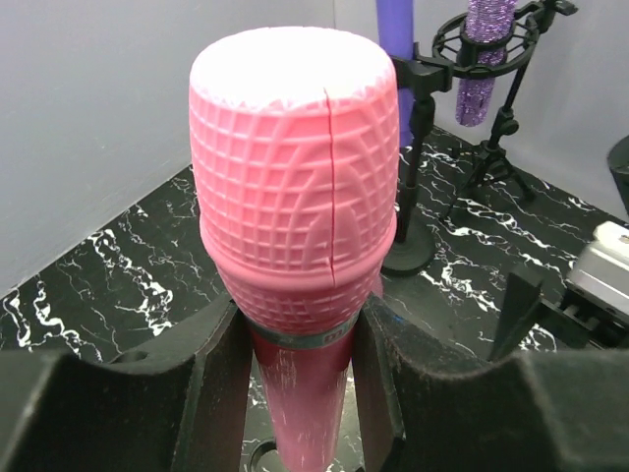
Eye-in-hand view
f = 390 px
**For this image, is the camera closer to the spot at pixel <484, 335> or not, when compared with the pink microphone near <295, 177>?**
No.

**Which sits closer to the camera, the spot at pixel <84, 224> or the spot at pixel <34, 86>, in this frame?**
The spot at pixel <34, 86>.

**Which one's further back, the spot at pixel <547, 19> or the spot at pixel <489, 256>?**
The spot at pixel <489, 256>.

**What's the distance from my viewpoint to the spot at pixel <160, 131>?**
26.3 inches.

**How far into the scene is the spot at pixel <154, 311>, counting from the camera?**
22.9 inches.

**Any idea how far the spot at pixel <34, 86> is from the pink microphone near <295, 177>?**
23.4 inches.

